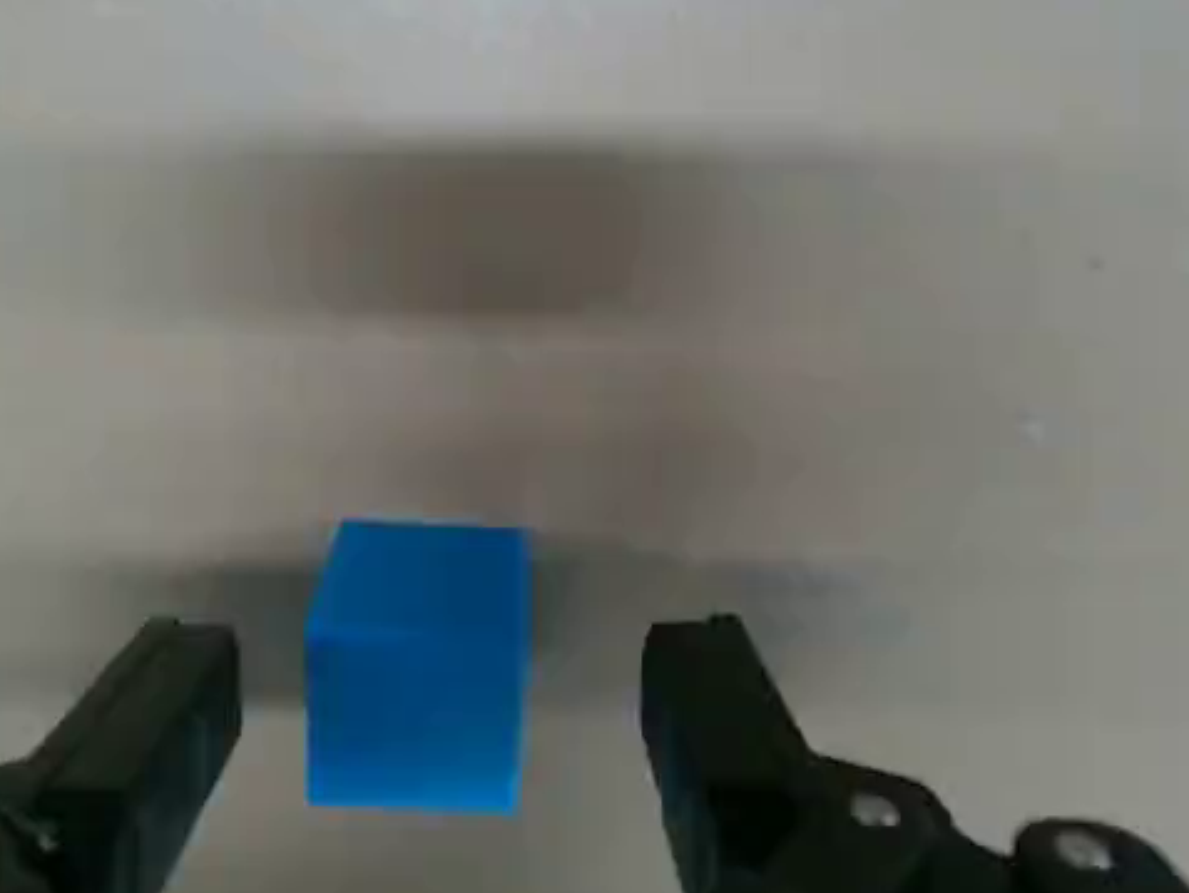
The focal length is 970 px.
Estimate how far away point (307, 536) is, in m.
0.18
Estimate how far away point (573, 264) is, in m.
0.17
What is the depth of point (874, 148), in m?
0.16
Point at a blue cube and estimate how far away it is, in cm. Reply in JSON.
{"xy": [421, 665], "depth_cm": 14.4}
